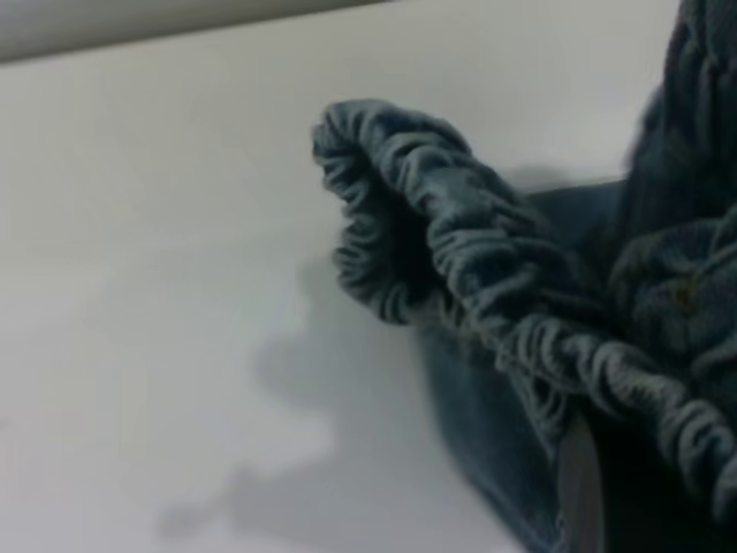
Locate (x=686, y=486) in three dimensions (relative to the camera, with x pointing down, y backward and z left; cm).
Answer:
(2.9, -10.1, -4.4)

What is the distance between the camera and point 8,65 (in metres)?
0.37

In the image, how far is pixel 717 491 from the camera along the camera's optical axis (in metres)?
0.10

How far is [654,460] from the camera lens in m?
0.10

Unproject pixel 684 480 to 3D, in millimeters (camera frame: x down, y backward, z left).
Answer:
(28, -102, -44)

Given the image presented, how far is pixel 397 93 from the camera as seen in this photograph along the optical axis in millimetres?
378

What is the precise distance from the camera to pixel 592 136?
0.38 metres

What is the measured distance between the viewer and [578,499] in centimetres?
11.8

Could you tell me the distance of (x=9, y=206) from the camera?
1.111 ft

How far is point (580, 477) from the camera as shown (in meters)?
0.12
